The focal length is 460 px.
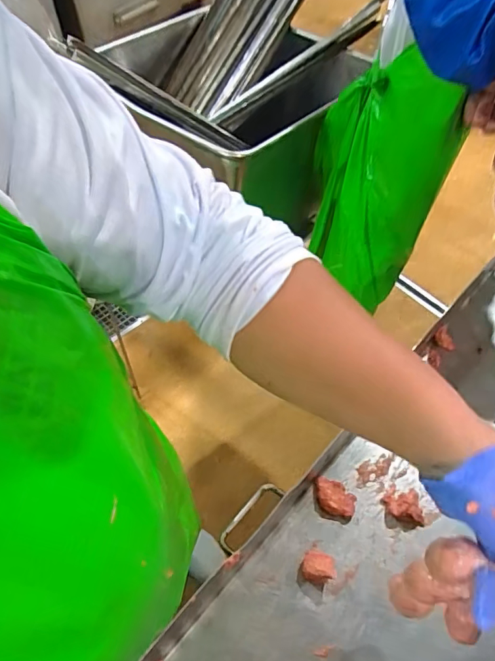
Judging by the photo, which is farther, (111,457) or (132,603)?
(132,603)

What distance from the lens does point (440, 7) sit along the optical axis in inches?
26.45

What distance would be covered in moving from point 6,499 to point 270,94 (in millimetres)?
1504

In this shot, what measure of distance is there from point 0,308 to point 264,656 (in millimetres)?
583

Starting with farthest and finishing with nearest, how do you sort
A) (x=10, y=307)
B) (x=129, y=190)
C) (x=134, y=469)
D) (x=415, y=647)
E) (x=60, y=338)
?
(x=415, y=647) > (x=134, y=469) > (x=129, y=190) > (x=60, y=338) > (x=10, y=307)

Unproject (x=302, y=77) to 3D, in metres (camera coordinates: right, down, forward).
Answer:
(0.152, -0.728, 1.428)

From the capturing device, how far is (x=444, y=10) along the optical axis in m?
0.669

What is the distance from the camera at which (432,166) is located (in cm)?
107.1

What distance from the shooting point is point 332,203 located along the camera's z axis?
134.9cm

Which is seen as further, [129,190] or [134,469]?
[134,469]

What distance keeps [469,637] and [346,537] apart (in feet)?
0.735

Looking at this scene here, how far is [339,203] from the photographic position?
1.334m

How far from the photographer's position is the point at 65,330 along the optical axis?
0.220 metres

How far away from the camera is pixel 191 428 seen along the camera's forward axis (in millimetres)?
1377

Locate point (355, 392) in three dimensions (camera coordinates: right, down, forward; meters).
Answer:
(0.068, 0.041, 0.302)

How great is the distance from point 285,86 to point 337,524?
128.2 cm

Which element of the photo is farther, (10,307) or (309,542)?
(309,542)

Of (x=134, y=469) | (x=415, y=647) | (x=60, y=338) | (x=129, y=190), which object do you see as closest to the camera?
(x=60, y=338)

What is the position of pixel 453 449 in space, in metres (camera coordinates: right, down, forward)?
(0.122, 0.073, 0.284)

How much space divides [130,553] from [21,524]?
111mm

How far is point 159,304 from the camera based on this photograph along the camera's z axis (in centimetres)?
32.0

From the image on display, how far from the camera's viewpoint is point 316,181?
1359mm

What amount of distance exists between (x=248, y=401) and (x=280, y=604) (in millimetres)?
904
